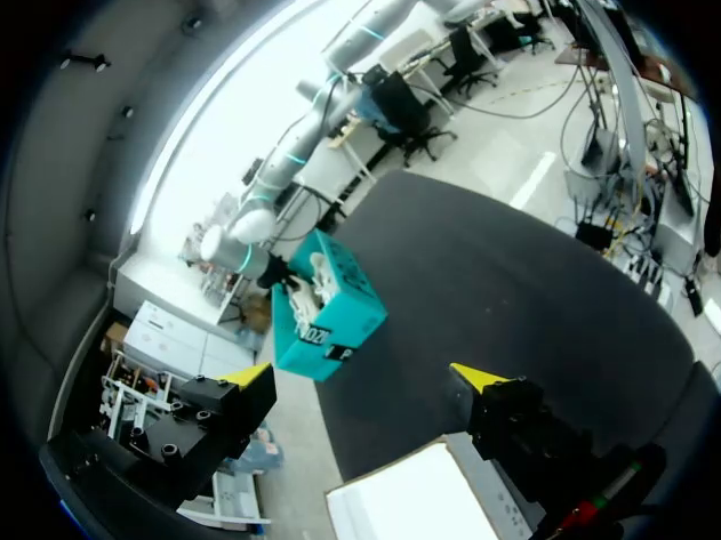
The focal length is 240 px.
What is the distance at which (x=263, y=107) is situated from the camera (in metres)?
2.37

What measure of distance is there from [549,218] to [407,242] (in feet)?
3.40

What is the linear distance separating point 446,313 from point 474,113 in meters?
2.69

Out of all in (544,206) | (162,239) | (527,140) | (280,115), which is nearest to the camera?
(544,206)

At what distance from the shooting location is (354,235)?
0.93m

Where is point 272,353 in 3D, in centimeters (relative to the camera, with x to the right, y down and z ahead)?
(-111.6, 104.8, 278.1)

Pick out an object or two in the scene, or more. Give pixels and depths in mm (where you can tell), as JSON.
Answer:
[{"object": "table", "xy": [511, 293], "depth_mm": 375}, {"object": "white box", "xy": [419, 504]}, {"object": "shoebox", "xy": [329, 322], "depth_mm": 535}]

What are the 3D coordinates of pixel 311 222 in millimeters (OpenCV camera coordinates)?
(-706, -692, 3379)

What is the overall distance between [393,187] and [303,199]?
8.291ft

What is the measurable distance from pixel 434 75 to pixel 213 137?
329.2cm

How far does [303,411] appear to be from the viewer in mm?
1819

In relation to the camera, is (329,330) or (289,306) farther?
(289,306)

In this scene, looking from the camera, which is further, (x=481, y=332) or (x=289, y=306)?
(x=289, y=306)

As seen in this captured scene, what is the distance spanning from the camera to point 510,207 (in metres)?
0.46

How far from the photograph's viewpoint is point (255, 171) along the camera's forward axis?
243.8 centimetres

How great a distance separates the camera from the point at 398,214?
2.563ft

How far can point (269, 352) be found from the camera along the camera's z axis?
2.87 metres

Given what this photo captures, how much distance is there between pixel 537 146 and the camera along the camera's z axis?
4.176 ft
